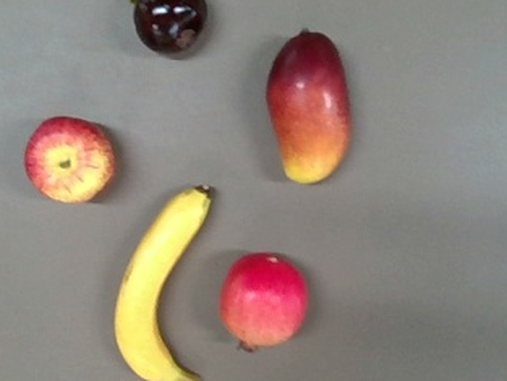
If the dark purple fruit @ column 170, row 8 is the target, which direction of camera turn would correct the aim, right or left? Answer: Left.
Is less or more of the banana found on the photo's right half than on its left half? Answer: Less.
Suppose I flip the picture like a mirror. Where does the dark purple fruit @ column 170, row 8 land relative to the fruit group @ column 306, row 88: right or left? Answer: Right.
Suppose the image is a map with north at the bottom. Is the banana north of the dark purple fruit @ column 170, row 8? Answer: Yes.
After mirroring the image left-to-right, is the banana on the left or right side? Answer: Right.
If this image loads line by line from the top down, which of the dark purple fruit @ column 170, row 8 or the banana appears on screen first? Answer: The dark purple fruit.
